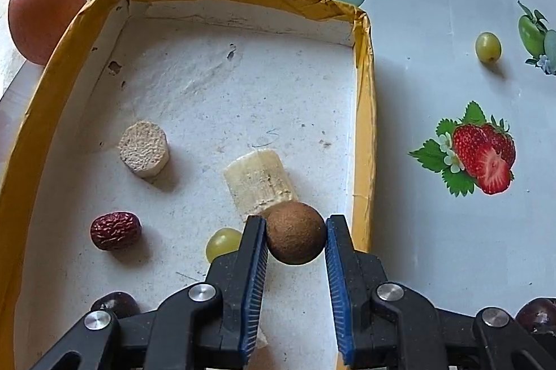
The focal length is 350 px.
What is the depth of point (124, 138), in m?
0.19
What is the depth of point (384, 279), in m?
0.09
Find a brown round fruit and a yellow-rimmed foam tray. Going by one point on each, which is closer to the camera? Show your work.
Brown round fruit: at (297, 233), depth ≈ 11.0 cm
Yellow-rimmed foam tray: at (237, 65), depth ≈ 23.4 cm
Depths: 11.0 < 23.4
Answer: brown round fruit
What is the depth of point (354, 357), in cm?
6.5
